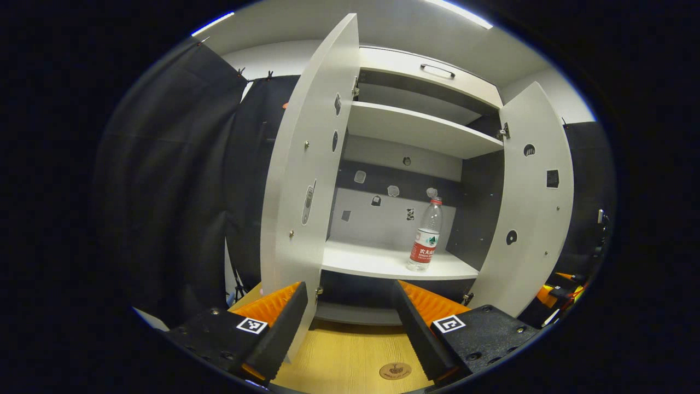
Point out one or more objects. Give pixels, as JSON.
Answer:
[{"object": "clear water bottle", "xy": [424, 235]}, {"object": "small round disc", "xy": [395, 371]}]

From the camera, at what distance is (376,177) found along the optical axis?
672 millimetres

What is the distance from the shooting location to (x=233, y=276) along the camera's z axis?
2.537 ft

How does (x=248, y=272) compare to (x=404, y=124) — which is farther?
(x=248, y=272)

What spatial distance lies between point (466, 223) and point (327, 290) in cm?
57.5

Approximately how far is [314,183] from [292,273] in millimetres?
135

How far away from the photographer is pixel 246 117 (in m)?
0.809

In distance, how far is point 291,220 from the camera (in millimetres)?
169

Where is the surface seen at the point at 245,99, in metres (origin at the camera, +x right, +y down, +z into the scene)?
(-0.686, -0.740, 0.818)

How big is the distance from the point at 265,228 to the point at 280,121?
3.018ft

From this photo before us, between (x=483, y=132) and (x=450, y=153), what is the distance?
0.185 metres

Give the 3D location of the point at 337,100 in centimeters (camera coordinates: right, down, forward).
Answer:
(-1.9, -17.9, 23.8)

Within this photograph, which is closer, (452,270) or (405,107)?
(452,270)

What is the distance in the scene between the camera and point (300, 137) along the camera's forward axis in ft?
0.484

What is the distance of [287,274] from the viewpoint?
0.567ft

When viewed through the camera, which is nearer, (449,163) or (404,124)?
(404,124)

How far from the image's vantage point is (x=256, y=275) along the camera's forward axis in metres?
0.796

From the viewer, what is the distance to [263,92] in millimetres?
840
